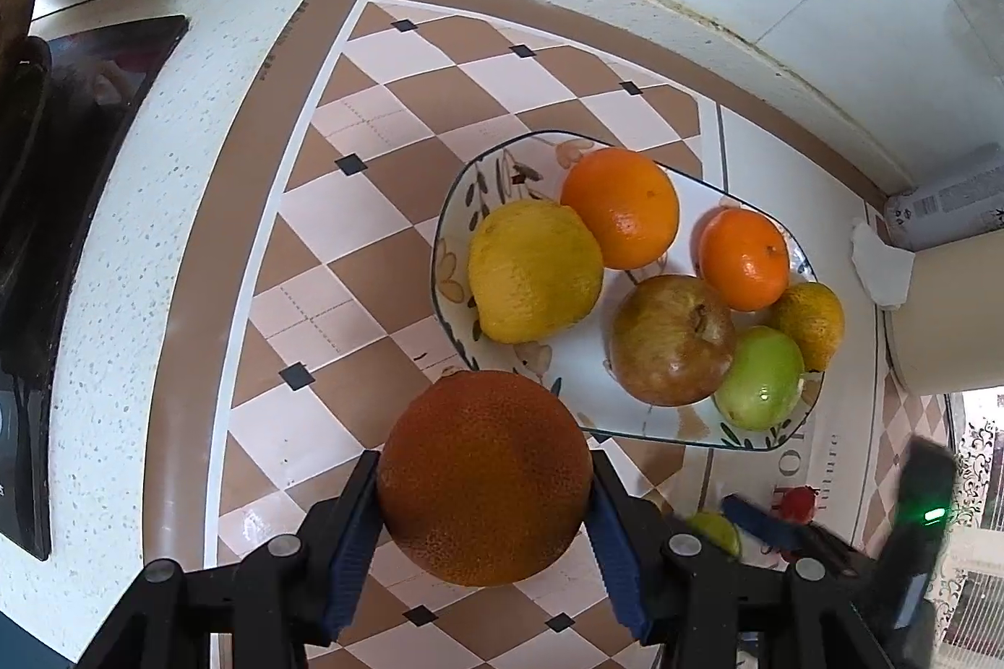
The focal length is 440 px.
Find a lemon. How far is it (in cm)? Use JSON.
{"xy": [534, 270], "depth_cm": 17.2}
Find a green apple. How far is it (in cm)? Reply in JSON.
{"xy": [760, 378], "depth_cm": 20.2}
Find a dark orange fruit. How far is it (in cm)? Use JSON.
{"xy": [483, 476], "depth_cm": 8.4}
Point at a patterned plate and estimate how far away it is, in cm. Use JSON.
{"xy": [645, 428], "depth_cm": 21.7}
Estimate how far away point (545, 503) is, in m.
0.085
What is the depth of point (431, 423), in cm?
9.1
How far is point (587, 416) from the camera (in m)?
0.213
